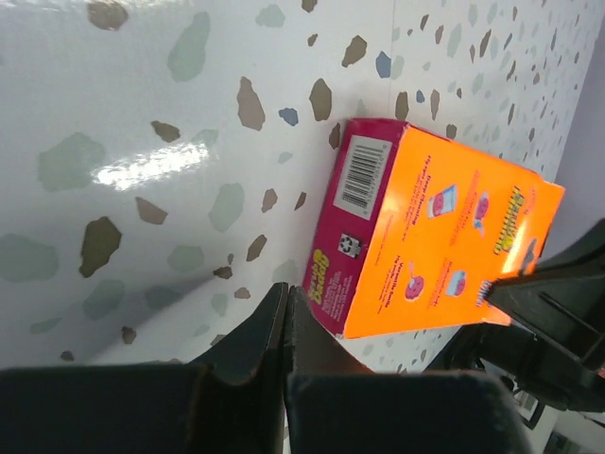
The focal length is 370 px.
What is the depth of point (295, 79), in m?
0.155
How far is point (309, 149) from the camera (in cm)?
17.4
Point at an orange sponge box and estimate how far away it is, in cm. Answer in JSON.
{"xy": [429, 218], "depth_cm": 18.1}
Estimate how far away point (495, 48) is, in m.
0.285
